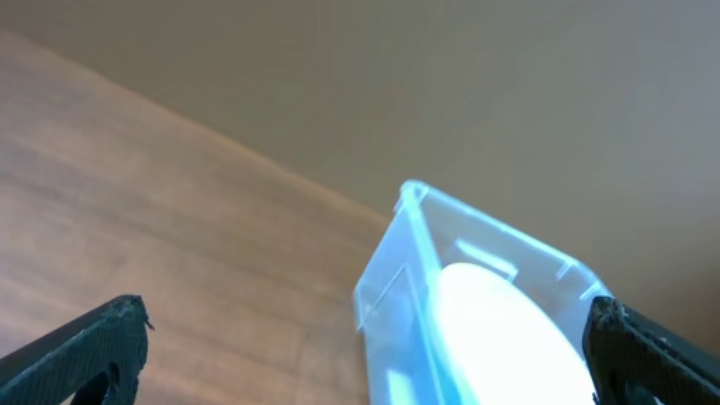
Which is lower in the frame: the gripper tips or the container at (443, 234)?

the gripper tips

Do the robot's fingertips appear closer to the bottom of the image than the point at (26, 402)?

no

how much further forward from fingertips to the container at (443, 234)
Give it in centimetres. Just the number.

33.9

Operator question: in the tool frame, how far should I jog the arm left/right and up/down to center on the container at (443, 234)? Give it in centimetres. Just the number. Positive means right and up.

[8.2, -22.1]

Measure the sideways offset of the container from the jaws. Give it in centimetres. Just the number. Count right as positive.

8.2

